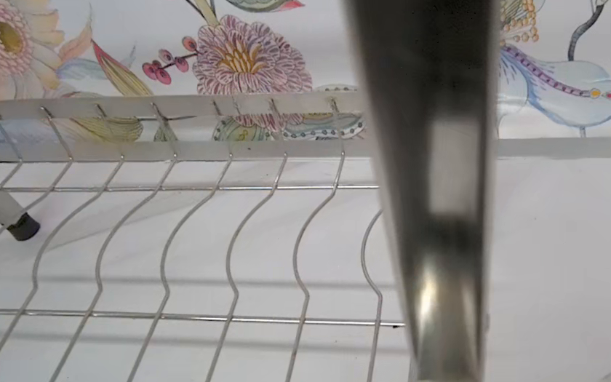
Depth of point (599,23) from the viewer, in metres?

0.303m.

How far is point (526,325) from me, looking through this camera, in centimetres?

23.3cm.

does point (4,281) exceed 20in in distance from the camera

No.

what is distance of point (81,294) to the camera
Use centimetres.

33.1cm.

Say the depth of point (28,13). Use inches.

17.0in.

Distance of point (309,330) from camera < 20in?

Yes.

